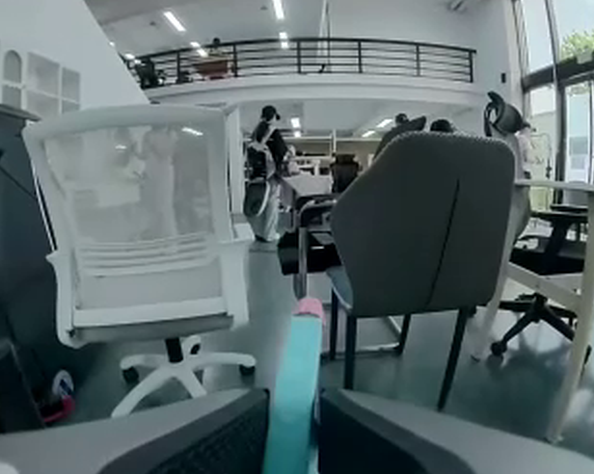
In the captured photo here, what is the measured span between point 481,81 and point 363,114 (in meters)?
2.284

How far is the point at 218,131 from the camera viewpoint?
578 mm

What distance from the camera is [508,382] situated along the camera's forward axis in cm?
89.4

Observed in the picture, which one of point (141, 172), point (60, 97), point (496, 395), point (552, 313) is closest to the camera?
point (141, 172)

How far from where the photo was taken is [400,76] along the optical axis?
4.659 m

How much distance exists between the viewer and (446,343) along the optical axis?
3.956ft

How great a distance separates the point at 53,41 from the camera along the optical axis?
5.934 feet

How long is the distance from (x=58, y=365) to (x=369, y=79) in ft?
18.233

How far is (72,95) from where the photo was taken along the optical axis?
2127 millimetres

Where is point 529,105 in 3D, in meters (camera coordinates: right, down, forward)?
(3.712, -2.143, 3.728)

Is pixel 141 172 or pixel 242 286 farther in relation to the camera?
pixel 242 286

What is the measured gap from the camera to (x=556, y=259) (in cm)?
89.5

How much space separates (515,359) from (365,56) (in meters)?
5.267

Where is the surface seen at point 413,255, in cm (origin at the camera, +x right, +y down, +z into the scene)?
(24.9, 3.8, 59.6)

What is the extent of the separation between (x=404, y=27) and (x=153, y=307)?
6086mm

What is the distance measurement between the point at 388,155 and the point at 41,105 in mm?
2668

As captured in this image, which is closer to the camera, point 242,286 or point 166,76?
point 242,286

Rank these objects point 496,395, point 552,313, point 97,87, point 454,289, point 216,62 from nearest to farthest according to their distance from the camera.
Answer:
point 454,289 < point 496,395 < point 552,313 < point 97,87 < point 216,62

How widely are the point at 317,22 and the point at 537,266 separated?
18.606 feet

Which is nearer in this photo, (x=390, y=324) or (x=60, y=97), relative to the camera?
(x=390, y=324)

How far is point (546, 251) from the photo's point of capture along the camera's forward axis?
0.913 meters

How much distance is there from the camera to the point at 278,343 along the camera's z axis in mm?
1320

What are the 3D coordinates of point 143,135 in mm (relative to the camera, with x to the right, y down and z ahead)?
(-305, -204, 525)
